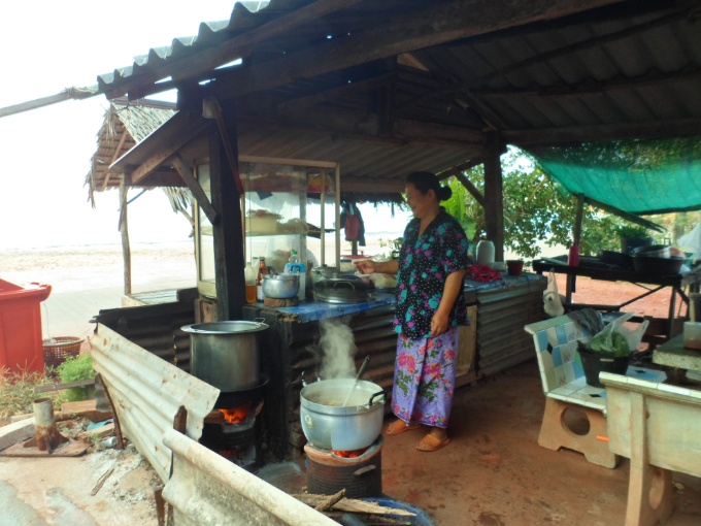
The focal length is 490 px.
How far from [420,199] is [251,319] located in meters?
1.75

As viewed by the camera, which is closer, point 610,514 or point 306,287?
point 610,514

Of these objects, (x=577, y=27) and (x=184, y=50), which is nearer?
(x=184, y=50)

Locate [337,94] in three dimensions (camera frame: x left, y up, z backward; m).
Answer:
(0.12, 1.60, -4.62)

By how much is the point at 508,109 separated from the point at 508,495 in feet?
15.6

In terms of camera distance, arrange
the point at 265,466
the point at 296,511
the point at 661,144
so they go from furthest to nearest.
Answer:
the point at 661,144 > the point at 265,466 > the point at 296,511

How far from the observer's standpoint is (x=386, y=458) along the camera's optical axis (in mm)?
3971

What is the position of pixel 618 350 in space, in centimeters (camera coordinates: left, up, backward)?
(-199, -65, -362)

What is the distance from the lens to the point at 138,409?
341 cm

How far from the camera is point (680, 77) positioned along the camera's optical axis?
15.1ft

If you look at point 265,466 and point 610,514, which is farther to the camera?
point 265,466

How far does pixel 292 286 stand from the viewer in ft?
13.5

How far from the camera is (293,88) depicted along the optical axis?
15.8 feet

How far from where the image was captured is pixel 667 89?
16.4ft

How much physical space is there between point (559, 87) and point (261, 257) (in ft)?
12.4

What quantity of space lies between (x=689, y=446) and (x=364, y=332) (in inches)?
101

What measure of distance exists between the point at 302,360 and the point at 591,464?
2445 mm

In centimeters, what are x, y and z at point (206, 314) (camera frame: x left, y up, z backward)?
(147, -52, -496)

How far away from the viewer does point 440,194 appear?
388cm

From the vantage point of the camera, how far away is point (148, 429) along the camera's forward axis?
3238 millimetres

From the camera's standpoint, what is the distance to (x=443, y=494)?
3.47 m

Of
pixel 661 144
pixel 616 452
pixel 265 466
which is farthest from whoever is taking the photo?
pixel 661 144

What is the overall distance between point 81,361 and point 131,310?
276 cm
